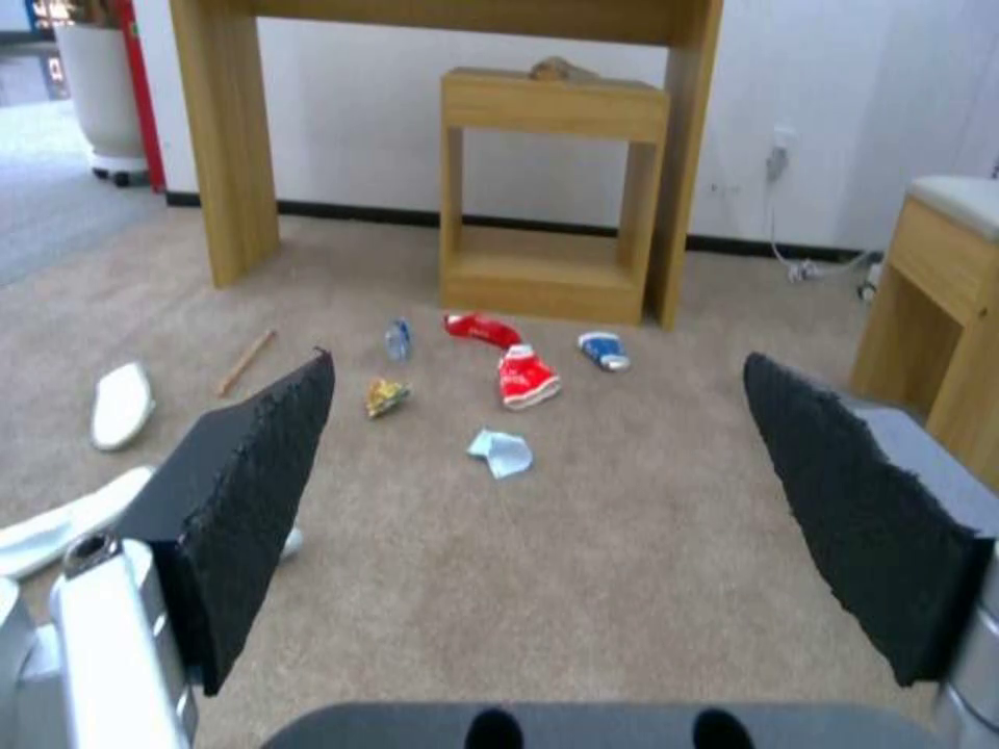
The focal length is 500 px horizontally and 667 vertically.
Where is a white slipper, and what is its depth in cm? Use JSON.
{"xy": [123, 404], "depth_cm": 96.2}
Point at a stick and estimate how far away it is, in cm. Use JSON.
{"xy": [269, 336], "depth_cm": 126.8}
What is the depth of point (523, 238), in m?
1.675
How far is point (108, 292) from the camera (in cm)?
142.1
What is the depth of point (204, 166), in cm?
136.5
